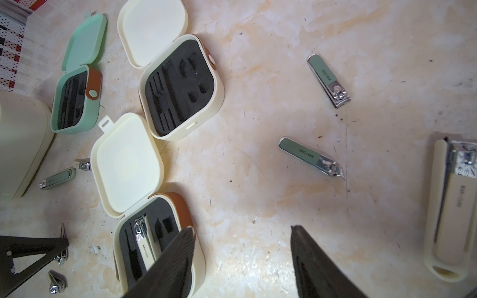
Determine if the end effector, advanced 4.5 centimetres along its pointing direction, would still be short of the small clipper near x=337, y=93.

Yes

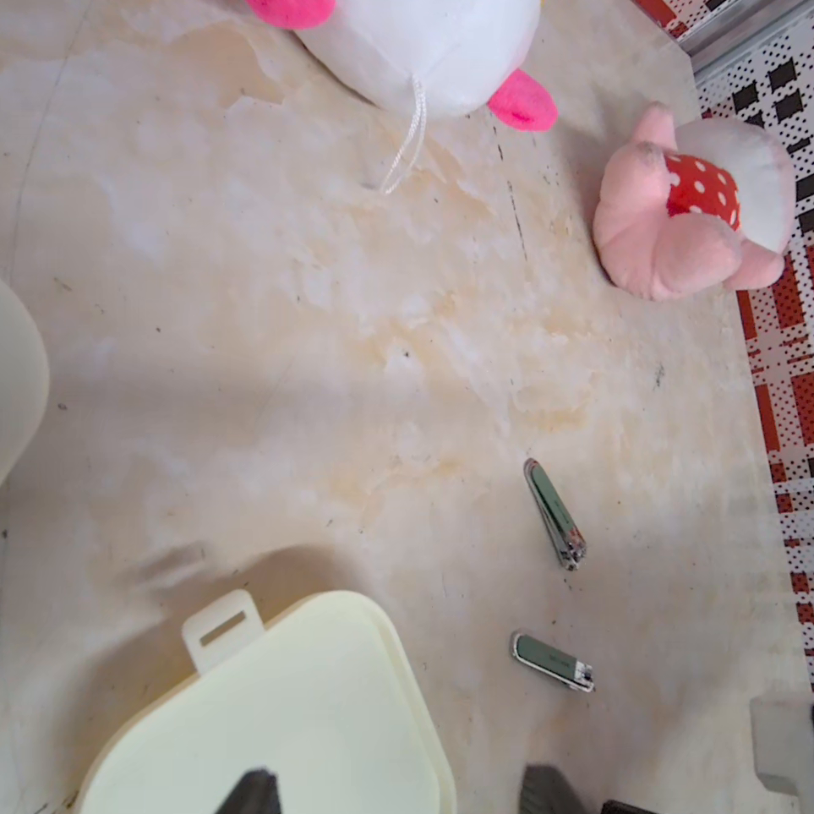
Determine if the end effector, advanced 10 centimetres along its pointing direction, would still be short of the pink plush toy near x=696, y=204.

Yes

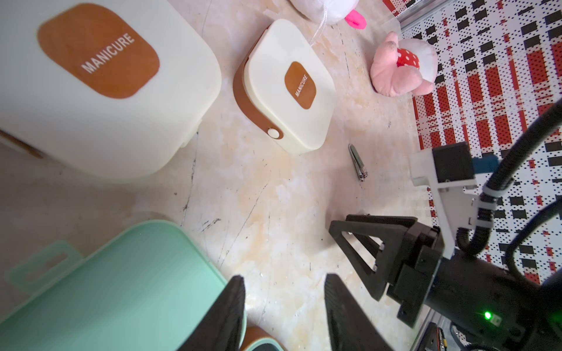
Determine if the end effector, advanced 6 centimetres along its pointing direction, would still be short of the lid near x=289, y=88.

Yes

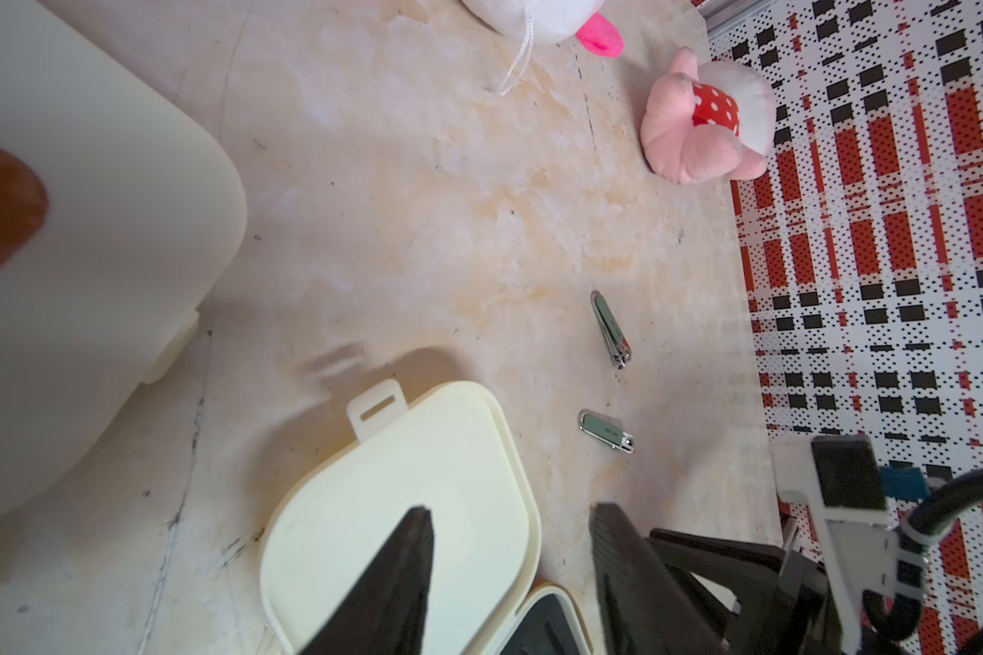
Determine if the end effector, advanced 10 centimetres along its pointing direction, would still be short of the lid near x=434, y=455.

No

